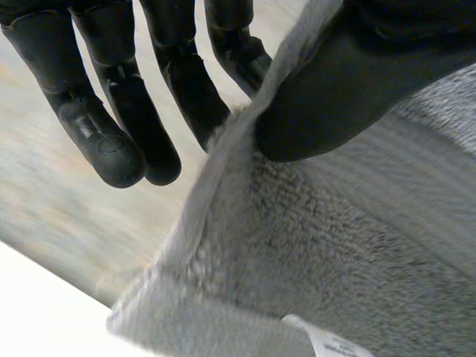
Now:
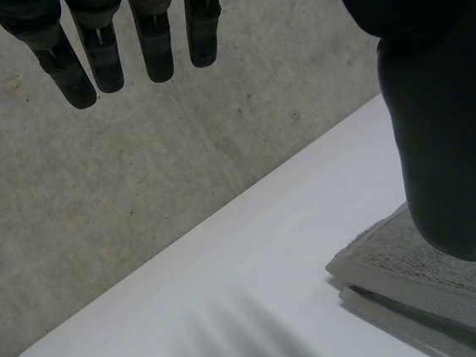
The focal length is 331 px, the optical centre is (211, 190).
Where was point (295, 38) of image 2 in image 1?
out of view
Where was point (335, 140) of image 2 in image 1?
out of view
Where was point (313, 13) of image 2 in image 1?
out of view
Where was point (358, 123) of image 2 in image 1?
out of view
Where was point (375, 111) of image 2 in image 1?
out of view
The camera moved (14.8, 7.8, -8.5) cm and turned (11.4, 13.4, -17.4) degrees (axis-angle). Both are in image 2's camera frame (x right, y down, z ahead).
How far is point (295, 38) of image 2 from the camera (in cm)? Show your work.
Match in image 1: out of view, so can't triangulate
Depth by eye ≈ 74.3 cm
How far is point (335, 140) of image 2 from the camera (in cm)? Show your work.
Match in image 1: out of view, so can't triangulate
Depth by eye ≈ 67.3 cm
